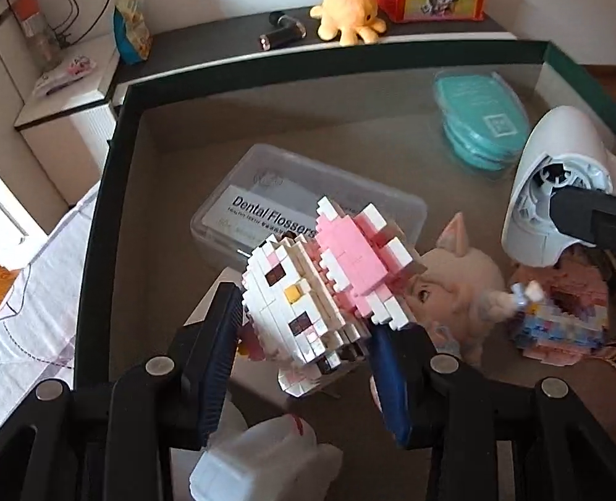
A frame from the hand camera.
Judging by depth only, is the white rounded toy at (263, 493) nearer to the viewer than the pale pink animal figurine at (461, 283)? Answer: yes
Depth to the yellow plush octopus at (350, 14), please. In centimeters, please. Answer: About 83 centimeters.
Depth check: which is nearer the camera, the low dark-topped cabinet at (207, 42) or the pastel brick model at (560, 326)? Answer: That would be the pastel brick model.
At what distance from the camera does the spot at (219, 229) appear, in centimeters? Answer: I'd say 15 centimeters.
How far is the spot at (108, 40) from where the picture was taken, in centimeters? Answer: 88 centimeters from the camera.
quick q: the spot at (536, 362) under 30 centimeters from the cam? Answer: yes
